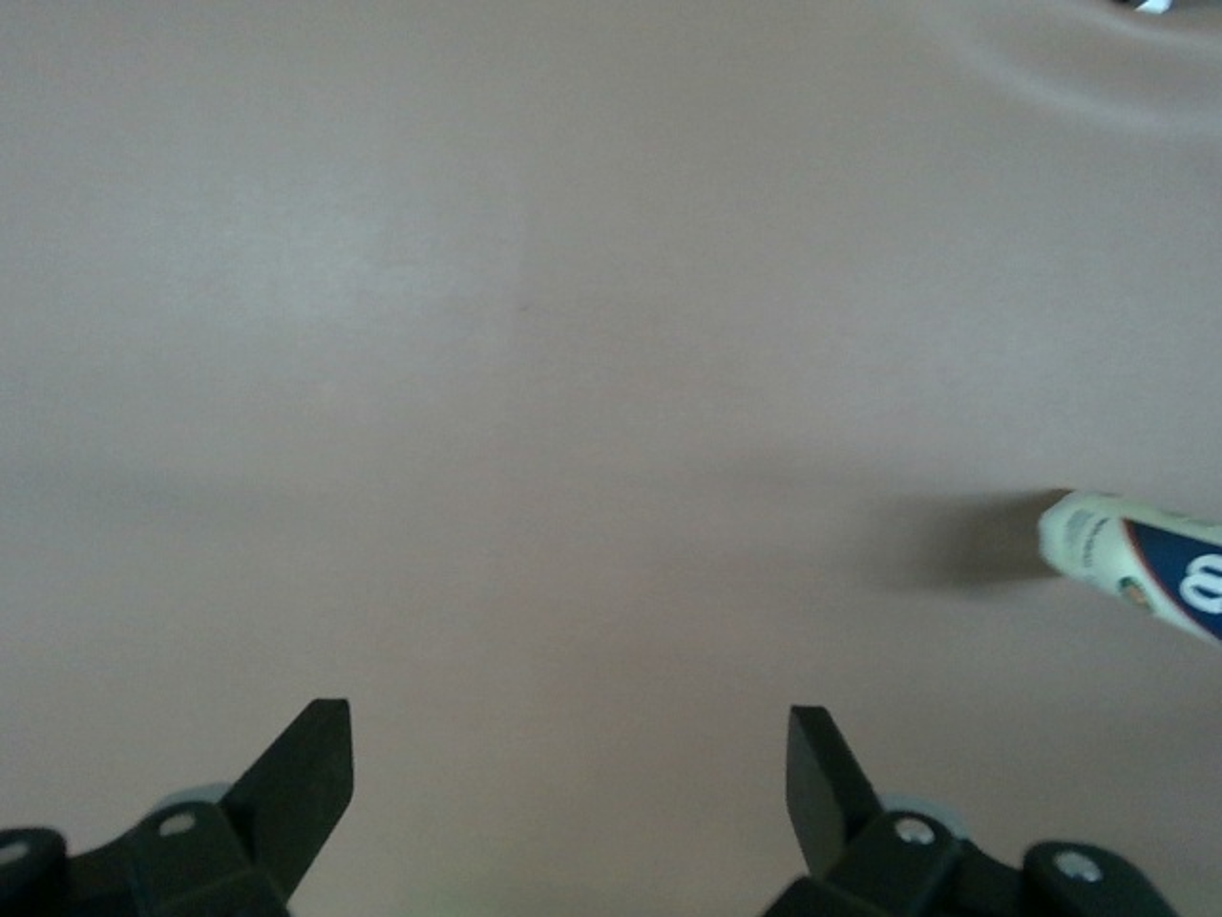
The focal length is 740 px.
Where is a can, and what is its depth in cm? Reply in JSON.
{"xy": [1144, 570], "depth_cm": 48.7}
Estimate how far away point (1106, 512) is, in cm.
54.7
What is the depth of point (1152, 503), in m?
0.615
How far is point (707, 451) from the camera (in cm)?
60.0
